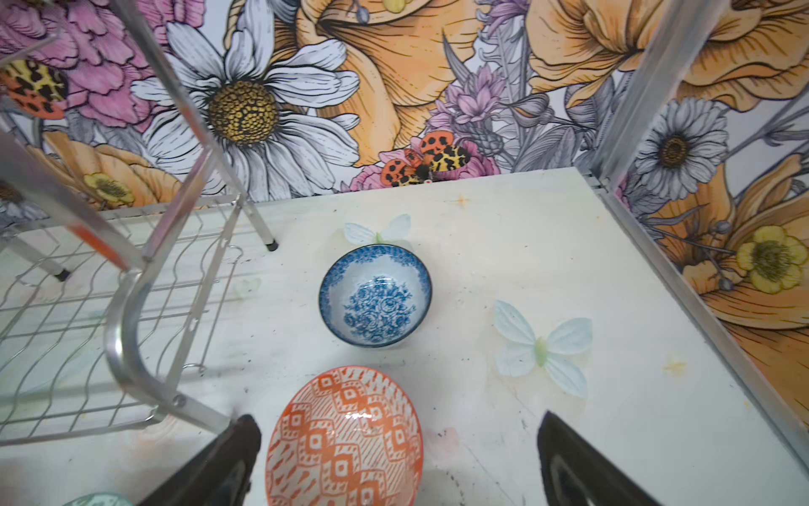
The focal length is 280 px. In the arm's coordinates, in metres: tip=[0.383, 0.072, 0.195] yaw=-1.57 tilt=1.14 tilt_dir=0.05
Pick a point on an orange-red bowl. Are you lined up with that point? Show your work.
Orange-red bowl: at (346, 437)
Spot straight below the gripper: (411, 471)
Error right in the picture ≈ -0.060 m
Error up in the picture ≈ 0.027 m
Picture right, in the arm's axes = (cos(yaw), sin(yaw)) = (cos(-1.57), sin(-1.57)) = (0.001, -1.000)
Picture up, in the arm's axes = (-sin(yaw), cos(yaw)) = (1.000, 0.001)
Move = error right * picture right + error up * picture up = -0.060 * (0.001, -1.000) + 0.027 * (1.000, 0.001) = (0.027, 0.060) m
New position = tip + move = (0.383, 0.072) + (0.027, 0.060) = (0.410, 0.132) m
Distance to move = sqrt(0.027^2 + 0.060^2) = 0.066 m
Lined up (within 0.02 m)? 0.066 >= 0.02, so no
